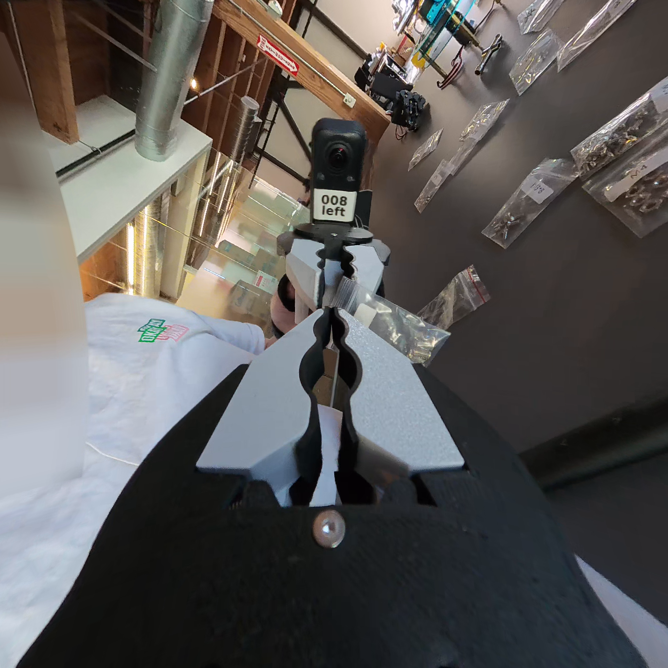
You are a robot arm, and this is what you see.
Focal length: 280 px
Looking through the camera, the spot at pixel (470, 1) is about 15 inches away.
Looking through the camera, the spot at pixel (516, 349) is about 6 inches away.
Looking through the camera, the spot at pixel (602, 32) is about 8 inches away.
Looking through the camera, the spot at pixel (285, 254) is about 8 inches away.
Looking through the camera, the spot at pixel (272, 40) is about 112 inches away.
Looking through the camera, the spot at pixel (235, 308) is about 110 inches away.
